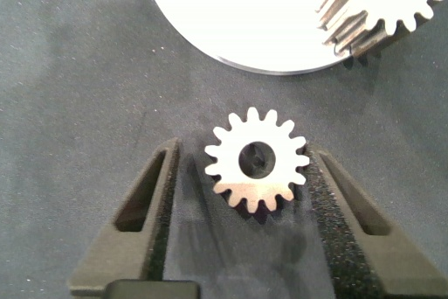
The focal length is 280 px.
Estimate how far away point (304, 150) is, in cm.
12.4
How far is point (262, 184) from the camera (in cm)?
11.2
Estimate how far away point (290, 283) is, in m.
0.141
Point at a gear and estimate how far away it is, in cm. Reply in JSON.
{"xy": [256, 132], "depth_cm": 11.4}
